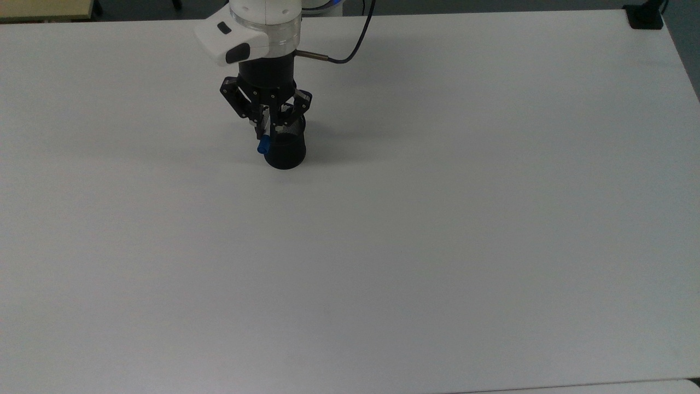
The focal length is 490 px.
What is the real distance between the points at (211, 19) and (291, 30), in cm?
9.8
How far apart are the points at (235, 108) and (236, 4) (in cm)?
18.3
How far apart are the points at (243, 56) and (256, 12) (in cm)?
5.5
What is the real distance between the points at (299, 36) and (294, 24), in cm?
3.0
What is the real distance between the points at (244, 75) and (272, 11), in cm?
11.4
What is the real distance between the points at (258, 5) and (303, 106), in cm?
17.4
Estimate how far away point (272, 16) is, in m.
0.57
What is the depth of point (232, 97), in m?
0.71
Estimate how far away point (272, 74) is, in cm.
64.1
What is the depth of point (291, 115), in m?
0.72
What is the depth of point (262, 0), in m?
0.55
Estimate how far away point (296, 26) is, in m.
0.60
